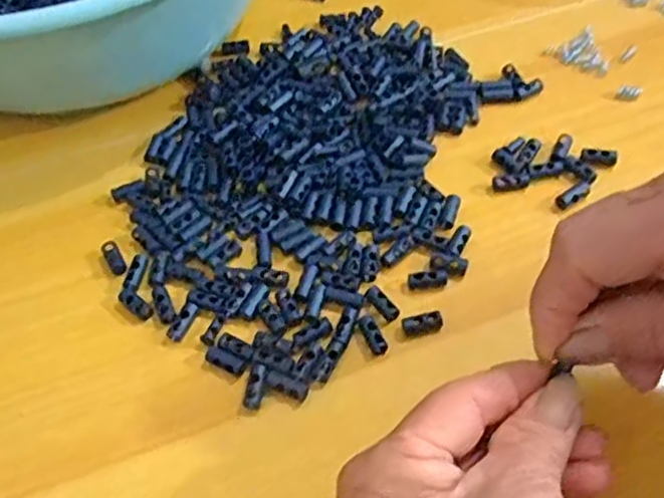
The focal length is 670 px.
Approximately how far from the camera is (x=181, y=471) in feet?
0.914

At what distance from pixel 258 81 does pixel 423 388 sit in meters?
0.217

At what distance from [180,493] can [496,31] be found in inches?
13.28

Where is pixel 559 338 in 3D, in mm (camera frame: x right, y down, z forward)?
(76, 30, 227)

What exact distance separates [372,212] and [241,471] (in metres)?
0.143

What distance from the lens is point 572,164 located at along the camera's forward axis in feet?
1.177

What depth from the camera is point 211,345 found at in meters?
0.308

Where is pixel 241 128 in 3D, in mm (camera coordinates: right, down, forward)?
(-51, -68, 380)

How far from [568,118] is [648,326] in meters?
0.205

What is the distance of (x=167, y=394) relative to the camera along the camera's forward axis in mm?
299

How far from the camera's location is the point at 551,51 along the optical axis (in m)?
0.423

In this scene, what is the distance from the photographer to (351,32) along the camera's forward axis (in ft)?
1.458

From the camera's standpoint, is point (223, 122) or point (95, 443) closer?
point (95, 443)

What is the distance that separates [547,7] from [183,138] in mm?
259

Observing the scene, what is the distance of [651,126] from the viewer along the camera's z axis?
0.380 metres

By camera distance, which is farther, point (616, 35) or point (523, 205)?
point (616, 35)

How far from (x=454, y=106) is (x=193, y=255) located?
0.568ft

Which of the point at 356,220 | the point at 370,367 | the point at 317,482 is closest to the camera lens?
the point at 317,482

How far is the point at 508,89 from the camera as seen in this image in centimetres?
39.7

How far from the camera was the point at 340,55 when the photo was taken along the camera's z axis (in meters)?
0.428

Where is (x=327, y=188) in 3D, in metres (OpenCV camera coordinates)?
(-0.002, -0.032, 0.356)

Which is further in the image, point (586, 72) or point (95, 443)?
point (586, 72)

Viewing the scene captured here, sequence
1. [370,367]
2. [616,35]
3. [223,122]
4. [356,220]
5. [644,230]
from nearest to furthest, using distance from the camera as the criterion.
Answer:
[644,230] < [370,367] < [356,220] < [223,122] < [616,35]
